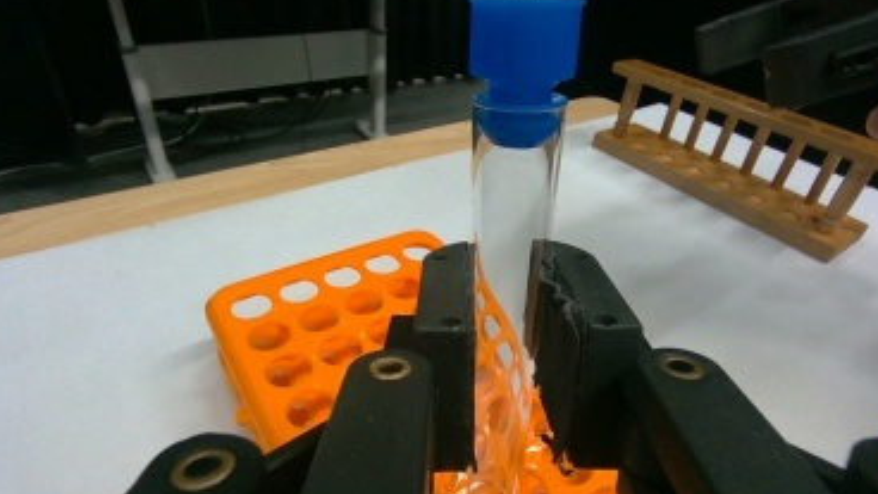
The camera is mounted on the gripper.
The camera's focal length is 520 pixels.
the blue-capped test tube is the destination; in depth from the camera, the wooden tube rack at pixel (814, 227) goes closer
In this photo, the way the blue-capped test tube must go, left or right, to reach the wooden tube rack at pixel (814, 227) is right.
